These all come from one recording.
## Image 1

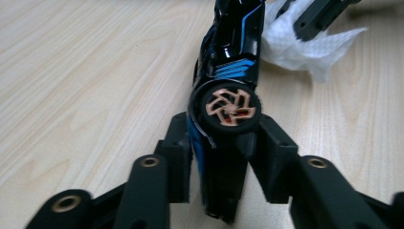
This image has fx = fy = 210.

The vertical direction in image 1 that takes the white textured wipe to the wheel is down.
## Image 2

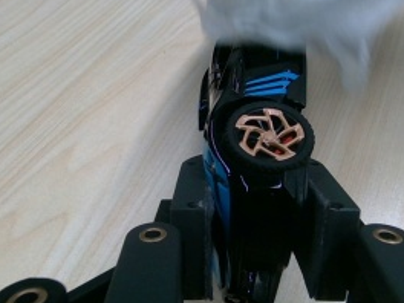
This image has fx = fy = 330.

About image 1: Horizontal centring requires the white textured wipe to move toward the left.
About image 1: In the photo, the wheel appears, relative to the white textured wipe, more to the left.
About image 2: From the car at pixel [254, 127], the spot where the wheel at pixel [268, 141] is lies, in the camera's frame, 3 mm right, 3 mm down and 2 mm back.
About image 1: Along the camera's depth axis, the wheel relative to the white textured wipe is closer.
